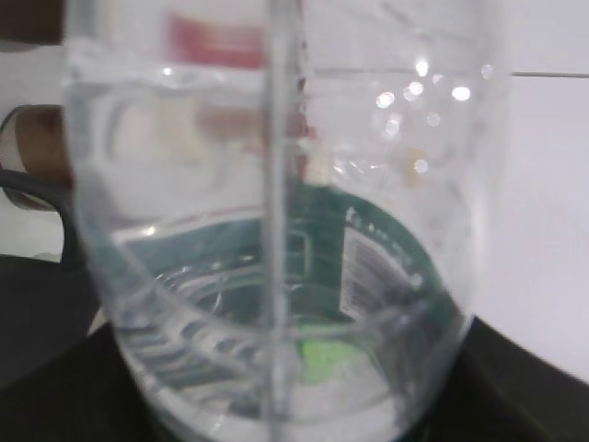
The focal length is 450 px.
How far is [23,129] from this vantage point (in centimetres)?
26.1

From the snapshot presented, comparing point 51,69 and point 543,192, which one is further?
point 543,192

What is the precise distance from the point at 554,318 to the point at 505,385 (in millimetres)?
495

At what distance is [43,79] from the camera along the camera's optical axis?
295 millimetres

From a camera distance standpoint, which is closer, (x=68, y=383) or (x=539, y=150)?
(x=68, y=383)

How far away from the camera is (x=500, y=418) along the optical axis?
6.3cm

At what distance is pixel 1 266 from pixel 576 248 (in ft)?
1.692

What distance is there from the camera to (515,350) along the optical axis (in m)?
0.079

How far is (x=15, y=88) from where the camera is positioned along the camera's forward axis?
27.5 cm

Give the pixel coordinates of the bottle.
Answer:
[275,240]

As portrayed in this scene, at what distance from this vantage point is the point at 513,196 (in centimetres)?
47.9

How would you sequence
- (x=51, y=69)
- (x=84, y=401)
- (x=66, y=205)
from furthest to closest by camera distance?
(x=51, y=69) → (x=66, y=205) → (x=84, y=401)

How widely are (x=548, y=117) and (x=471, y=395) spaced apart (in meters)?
0.485

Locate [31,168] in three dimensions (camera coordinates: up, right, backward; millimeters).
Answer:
(20, -151, -259)

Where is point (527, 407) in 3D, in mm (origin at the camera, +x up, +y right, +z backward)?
(-27, 31, -61)

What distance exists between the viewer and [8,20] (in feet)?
0.757

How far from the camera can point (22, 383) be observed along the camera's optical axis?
69 millimetres

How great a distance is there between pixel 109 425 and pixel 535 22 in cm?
53.7
